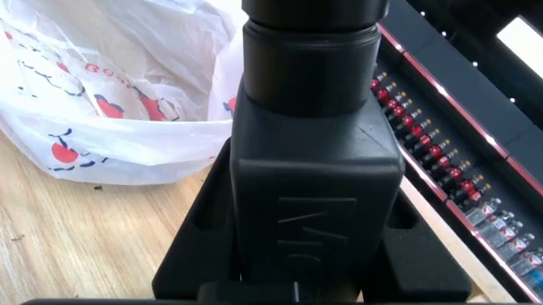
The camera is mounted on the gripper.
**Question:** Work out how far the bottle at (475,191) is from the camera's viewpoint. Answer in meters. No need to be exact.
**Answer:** Estimated at 1.66 meters.

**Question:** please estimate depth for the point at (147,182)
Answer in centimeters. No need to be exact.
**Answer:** Somewhere near 23 centimeters.

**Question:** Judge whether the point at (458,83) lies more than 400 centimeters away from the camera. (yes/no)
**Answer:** no

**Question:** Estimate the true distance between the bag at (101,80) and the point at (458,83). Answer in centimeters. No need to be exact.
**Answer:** ~206 centimeters

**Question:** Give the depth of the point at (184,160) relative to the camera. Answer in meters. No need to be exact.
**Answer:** 0.21 meters, roughly.

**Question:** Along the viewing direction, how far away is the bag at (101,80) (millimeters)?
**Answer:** It's roughly 299 millimeters from the lens.

